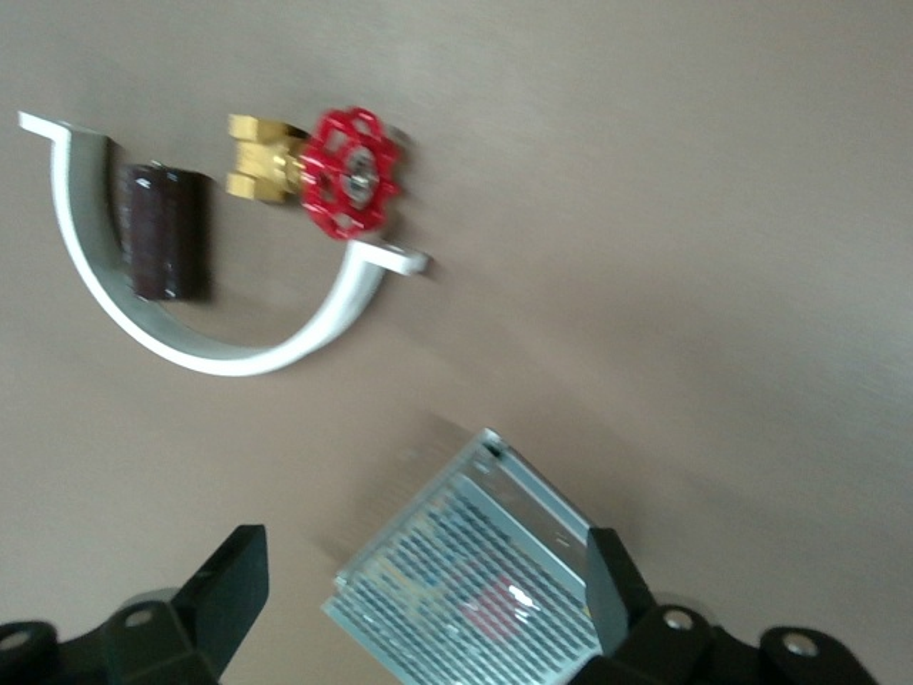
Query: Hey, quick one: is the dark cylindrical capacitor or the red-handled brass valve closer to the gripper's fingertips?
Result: red-handled brass valve
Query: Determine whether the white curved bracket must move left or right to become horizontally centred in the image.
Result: right
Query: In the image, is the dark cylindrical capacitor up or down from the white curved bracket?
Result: up
